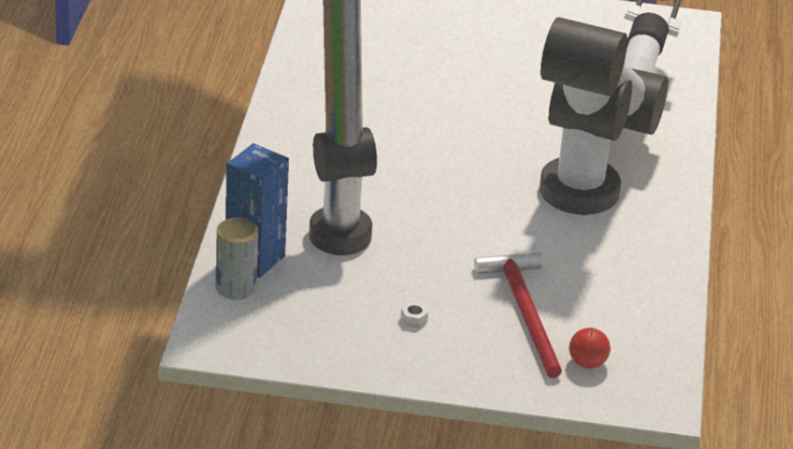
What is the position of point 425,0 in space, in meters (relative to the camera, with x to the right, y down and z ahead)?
(0.055, -0.435, 4.671)

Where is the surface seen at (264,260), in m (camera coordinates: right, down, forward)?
(-0.215, 0.059, 3.908)

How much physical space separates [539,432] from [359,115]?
4.457ft

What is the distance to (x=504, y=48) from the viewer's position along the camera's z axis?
454.4 centimetres

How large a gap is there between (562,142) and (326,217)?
43.8cm

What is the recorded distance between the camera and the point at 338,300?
3882mm

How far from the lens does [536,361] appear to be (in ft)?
12.416

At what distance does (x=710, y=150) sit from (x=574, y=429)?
2.681ft

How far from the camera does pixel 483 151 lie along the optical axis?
13.967 feet

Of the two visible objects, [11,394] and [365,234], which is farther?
[11,394]

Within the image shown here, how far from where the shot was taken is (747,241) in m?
5.635

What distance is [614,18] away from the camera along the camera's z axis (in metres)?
4.658

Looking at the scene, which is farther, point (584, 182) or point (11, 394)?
point (11, 394)

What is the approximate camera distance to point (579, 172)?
4.097 m

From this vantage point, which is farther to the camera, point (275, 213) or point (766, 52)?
point (766, 52)

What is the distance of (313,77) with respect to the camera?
174.11 inches

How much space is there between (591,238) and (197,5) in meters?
2.527
